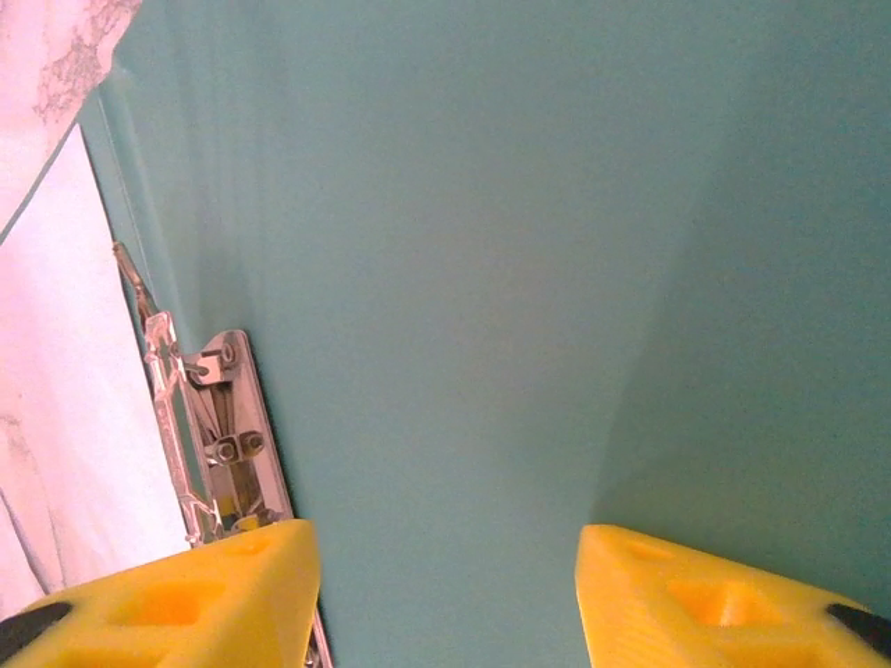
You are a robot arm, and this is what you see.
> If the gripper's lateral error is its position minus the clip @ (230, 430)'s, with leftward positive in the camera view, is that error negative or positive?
Negative.
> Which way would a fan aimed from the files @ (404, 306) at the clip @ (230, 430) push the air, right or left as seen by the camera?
Left.
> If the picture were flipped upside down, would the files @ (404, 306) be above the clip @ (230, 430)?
No.
